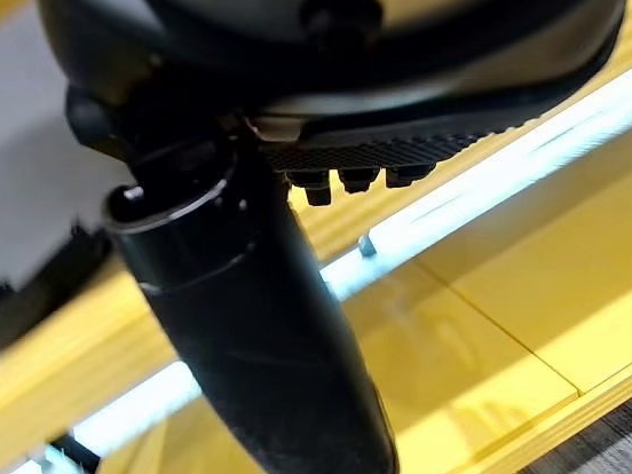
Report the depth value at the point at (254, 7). It's 4.4 centimetres away.
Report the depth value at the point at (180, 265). It's 5.5 centimetres away.
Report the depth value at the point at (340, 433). It's 7.4 centimetres away.
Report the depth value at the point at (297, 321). It's 6.2 centimetres away.
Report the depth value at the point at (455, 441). It's 39.8 centimetres away.
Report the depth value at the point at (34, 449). It's 23.6 centimetres away.
